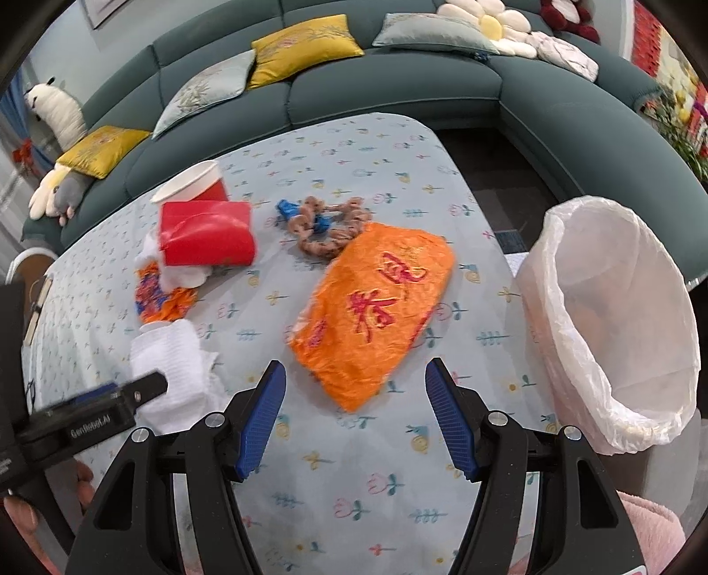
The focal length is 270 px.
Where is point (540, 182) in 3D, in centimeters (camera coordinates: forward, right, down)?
(81.8, 71.3, -44.8)

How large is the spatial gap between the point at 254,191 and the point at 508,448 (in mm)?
361

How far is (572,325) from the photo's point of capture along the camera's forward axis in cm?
13.7

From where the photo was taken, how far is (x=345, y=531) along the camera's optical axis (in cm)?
13.5

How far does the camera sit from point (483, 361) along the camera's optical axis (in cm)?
17.6

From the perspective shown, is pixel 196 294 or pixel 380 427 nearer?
pixel 380 427

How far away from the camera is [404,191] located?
268 mm

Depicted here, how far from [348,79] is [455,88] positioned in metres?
0.33

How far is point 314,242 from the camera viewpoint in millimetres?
238

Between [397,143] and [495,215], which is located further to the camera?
[495,215]

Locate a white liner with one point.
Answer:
(620,318)

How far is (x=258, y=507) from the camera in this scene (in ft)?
0.49

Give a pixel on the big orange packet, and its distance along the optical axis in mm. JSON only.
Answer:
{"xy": [376, 309], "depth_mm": 178}

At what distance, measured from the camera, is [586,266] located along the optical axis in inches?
10.32

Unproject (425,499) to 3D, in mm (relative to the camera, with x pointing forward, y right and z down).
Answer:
(140, 46, 132)

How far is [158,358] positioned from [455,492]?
0.27 m

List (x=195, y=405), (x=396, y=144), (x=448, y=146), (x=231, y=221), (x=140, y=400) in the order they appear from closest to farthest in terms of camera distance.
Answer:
(x=140, y=400) < (x=195, y=405) < (x=231, y=221) < (x=396, y=144) < (x=448, y=146)

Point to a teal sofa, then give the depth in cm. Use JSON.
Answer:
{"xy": [398, 79], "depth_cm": 61.4}

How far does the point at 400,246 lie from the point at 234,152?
38.6 centimetres

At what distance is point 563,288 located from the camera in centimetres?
31.1
